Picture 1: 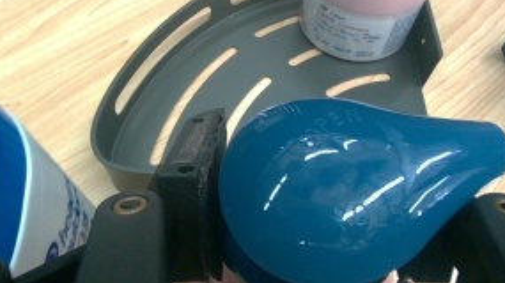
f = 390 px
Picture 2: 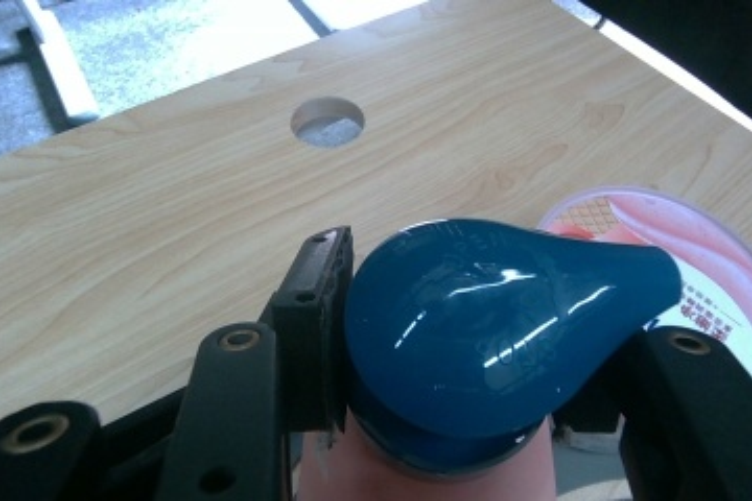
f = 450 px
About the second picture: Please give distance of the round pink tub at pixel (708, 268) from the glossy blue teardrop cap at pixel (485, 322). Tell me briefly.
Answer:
14.5 centimetres or so.
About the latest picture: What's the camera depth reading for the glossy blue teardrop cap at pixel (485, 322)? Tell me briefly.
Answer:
Looks like 7.3 centimetres.
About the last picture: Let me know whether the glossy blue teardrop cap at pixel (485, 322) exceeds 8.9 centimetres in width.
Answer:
no
